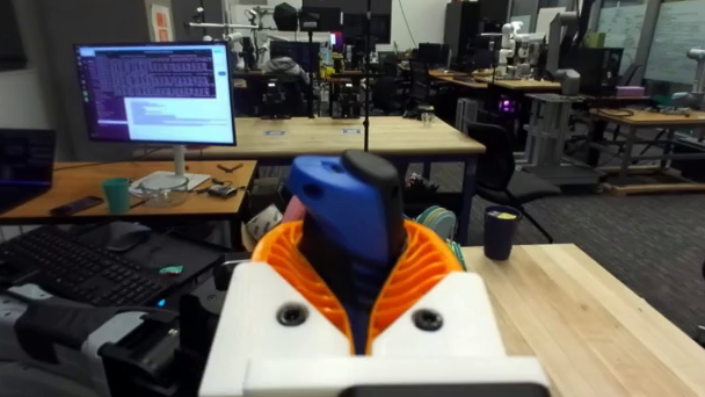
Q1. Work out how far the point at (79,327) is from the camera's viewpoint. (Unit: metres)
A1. 0.39 m

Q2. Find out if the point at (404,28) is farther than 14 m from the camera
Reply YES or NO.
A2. NO

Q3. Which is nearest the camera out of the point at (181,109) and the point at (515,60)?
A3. the point at (181,109)

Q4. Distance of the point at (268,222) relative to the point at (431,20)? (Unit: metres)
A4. 5.95 m

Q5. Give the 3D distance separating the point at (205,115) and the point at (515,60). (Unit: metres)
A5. 3.96 m

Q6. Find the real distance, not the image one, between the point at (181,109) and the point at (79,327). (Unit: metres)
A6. 1.33 m

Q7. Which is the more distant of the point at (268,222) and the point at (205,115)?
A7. the point at (205,115)

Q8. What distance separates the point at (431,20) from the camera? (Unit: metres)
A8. 6.32 m

